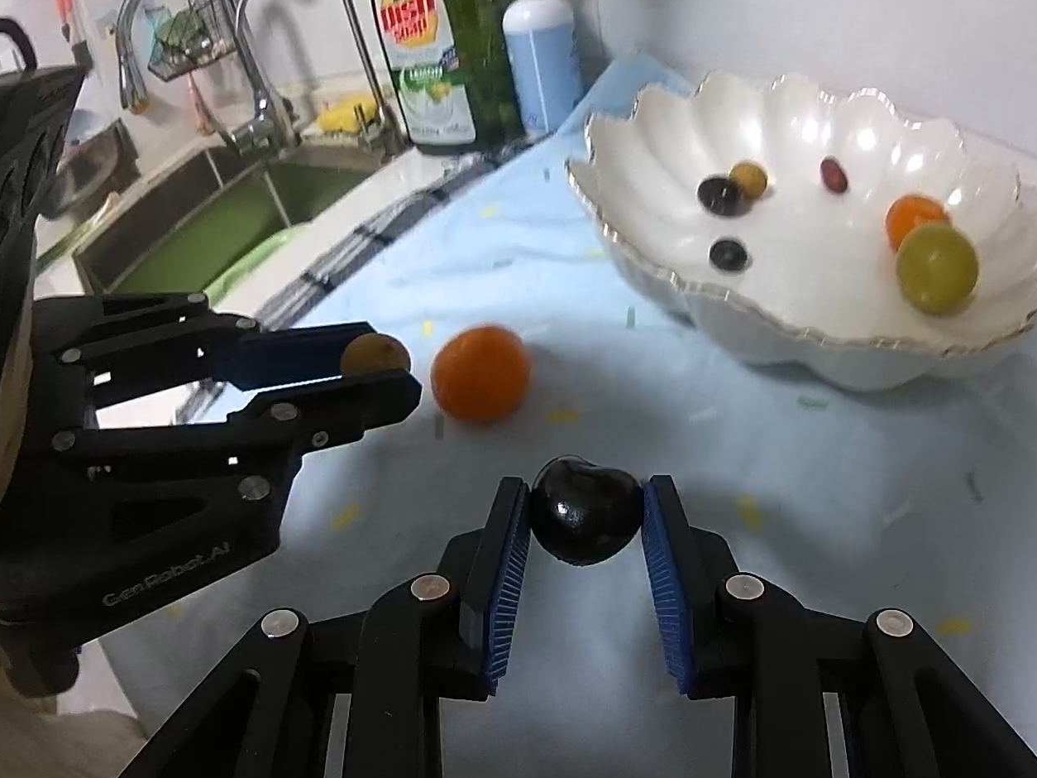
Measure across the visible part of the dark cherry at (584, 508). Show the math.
Actual size ≈ 2.4 cm
Endpoints: (571, 564), (595, 466)
Size in the image = √((595 − 571)² + (564 − 466)²) = 101 px
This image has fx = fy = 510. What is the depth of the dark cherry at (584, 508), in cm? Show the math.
Depth = focal length × actual size ÷ size in the image = 510 × 2.4 ÷ 101 = 12.1 cm
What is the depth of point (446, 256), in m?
0.32
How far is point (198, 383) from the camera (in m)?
0.27
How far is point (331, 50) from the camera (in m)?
0.56
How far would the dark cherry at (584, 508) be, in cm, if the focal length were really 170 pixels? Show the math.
Depth = focal length × actual size ÷ size in the image = 170 × 2.4 ÷ 101 = 4.0 cm
